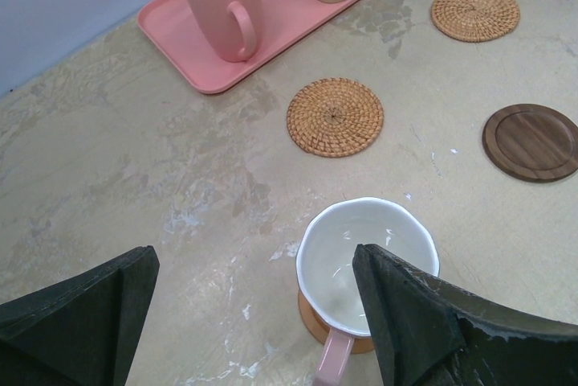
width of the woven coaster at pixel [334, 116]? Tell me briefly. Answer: About 107 mm.
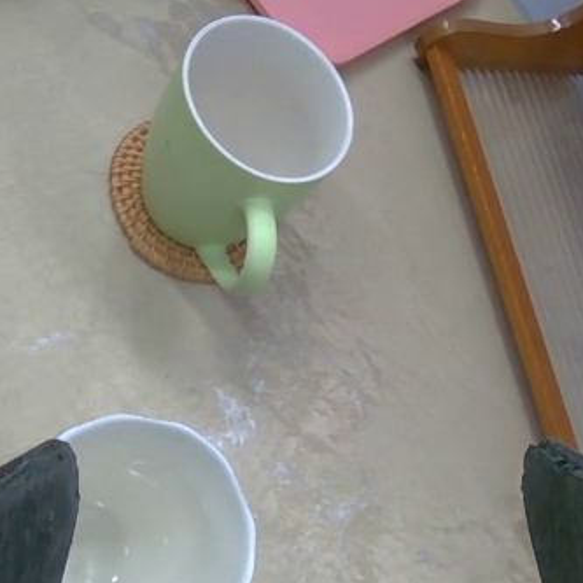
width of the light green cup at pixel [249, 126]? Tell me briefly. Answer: About 73 mm.
